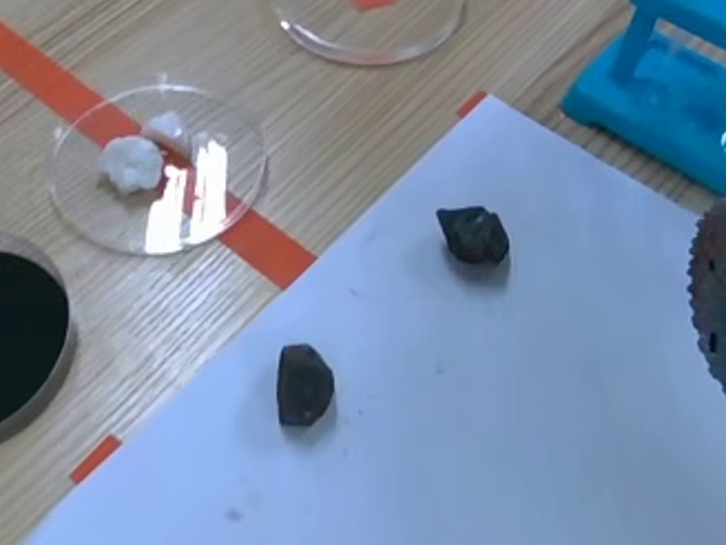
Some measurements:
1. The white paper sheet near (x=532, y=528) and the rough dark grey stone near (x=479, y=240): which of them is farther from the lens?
rough dark grey stone
